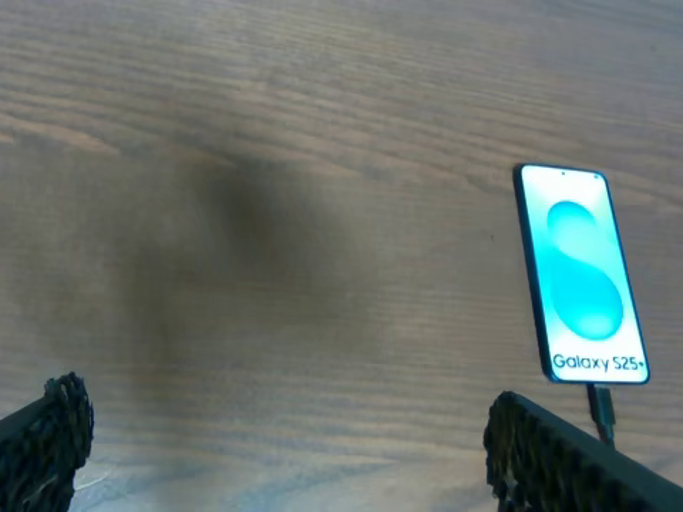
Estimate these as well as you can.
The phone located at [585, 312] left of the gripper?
No
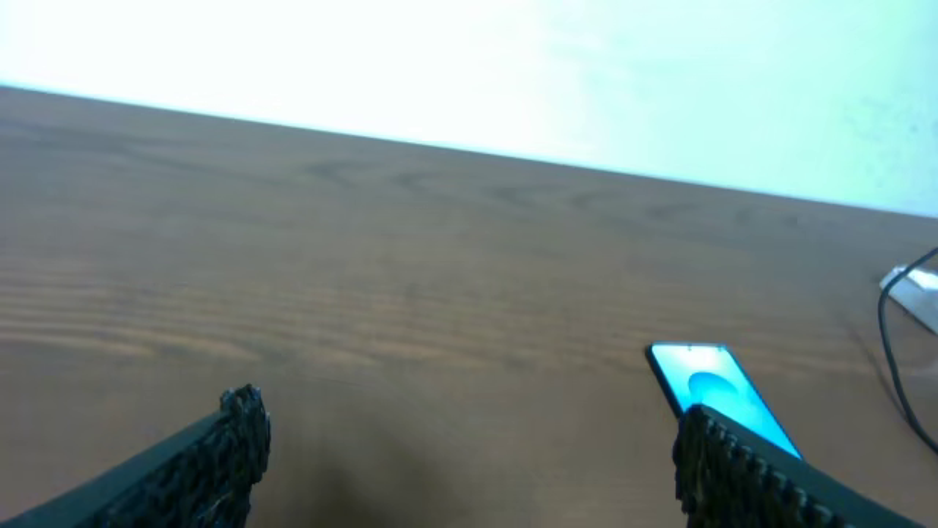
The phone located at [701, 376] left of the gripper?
No
